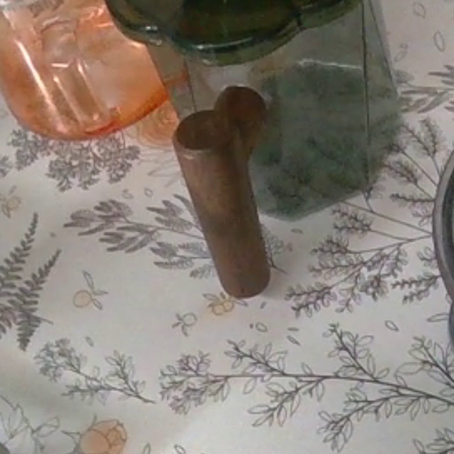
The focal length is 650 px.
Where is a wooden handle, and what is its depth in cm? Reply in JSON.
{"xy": [224, 192], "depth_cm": 19.6}
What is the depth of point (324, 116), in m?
0.232
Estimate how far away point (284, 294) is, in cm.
26.2
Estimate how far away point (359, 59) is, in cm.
22.1
